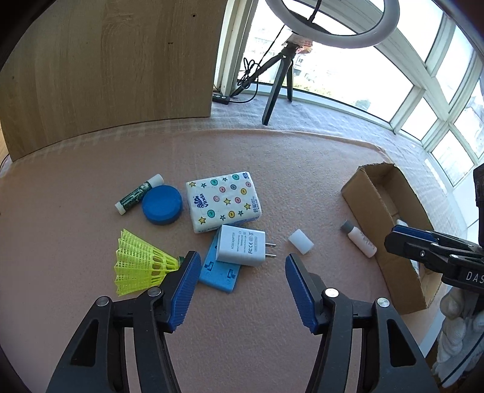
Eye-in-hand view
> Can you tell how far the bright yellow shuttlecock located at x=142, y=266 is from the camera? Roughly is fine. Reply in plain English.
Depth: 13 centimeters.
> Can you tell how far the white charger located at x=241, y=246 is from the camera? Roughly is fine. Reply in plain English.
Depth: 18 centimeters.
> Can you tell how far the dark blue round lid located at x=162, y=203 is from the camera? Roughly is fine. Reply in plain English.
Depth: 20 centimeters.
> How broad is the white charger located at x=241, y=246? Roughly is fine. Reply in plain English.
About 5 centimeters.
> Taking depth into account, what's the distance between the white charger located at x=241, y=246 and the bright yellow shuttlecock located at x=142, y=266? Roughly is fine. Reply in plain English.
About 9 centimeters apart.
